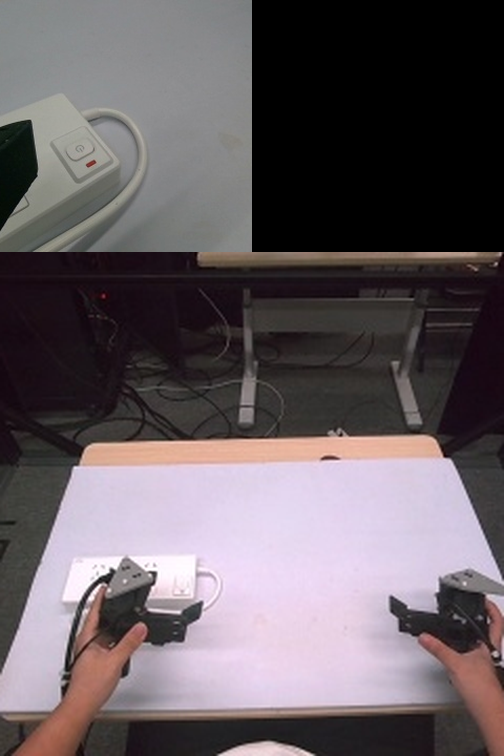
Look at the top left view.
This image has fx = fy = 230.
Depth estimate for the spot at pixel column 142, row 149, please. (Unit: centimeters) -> 18.4
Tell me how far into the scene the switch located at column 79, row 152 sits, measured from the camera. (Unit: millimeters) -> 153
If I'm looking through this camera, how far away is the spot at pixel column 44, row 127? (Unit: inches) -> 6.6
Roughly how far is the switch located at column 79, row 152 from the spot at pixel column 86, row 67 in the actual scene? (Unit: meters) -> 0.132
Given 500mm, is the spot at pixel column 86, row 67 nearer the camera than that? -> Yes.
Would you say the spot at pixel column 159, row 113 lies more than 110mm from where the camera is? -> Yes.
